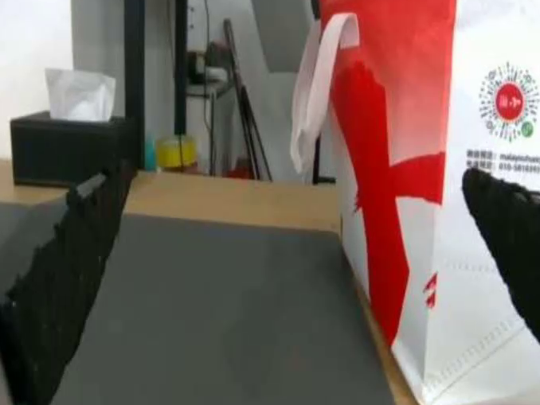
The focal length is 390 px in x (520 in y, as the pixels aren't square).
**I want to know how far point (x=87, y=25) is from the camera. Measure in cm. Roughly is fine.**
88 cm.

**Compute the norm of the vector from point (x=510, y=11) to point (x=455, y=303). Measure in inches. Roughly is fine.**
7 in.

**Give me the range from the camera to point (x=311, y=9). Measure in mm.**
1786 mm.

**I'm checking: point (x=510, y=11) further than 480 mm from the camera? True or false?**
False.

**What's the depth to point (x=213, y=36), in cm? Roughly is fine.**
303 cm.

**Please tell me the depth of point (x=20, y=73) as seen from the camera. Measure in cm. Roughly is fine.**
84 cm.

